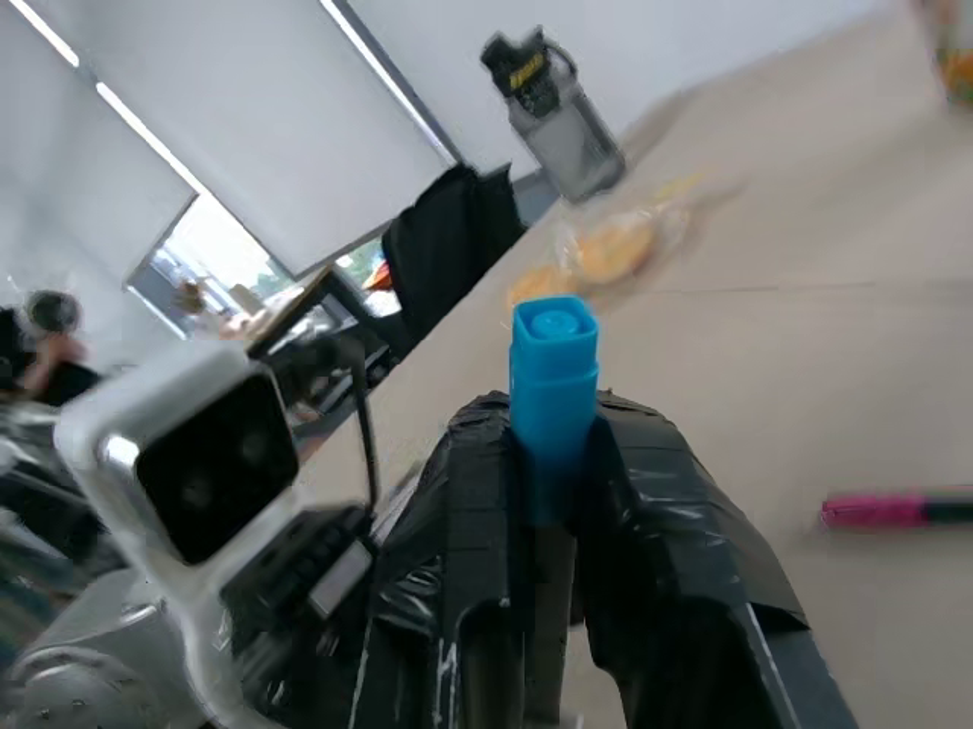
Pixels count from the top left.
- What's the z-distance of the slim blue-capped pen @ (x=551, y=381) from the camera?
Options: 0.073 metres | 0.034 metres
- 0.073 metres
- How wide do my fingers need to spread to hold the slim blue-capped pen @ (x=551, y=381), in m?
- 0.011 metres
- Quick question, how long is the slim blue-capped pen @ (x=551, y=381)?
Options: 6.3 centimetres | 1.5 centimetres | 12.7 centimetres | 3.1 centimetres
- 3.1 centimetres
